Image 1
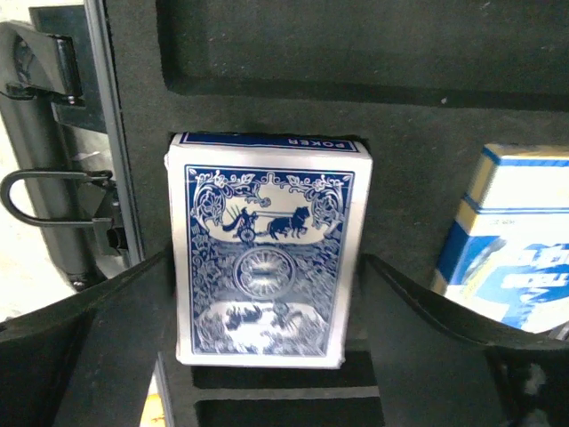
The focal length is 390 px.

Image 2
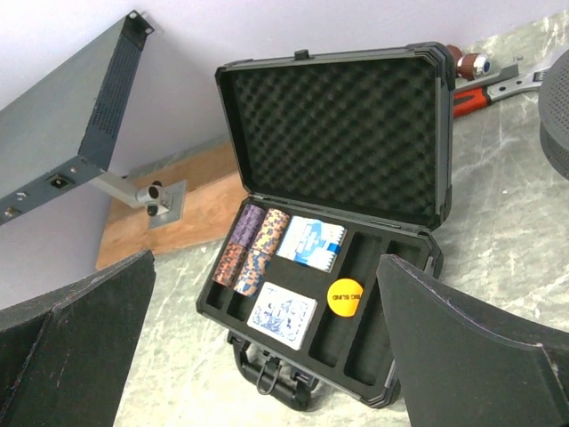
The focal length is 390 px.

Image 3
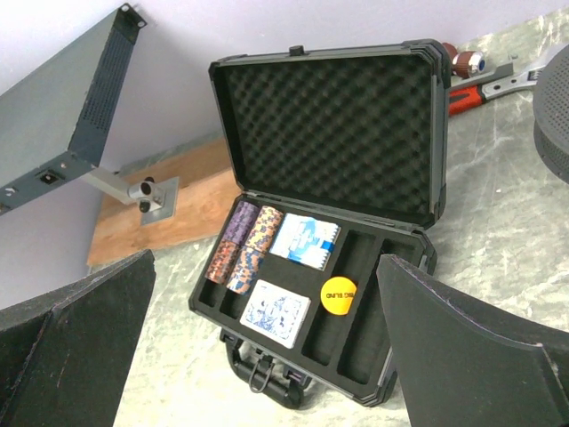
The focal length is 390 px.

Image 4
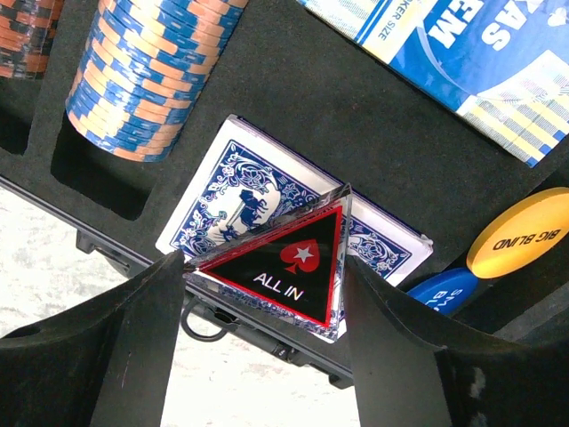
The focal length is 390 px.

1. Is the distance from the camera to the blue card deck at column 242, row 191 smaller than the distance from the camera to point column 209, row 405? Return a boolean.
true
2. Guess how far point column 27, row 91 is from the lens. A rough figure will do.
approx. 0.16 metres
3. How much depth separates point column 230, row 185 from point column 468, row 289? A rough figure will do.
approx. 0.03 metres
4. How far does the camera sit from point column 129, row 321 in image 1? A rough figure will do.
approx. 0.10 metres
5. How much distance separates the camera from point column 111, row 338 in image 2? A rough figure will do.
approx. 0.11 metres
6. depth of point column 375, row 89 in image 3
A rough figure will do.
approx. 0.44 metres
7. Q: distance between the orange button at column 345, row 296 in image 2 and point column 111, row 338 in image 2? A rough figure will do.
approx. 0.41 metres
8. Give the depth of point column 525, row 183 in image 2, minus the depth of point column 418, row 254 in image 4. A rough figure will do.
0.34 metres
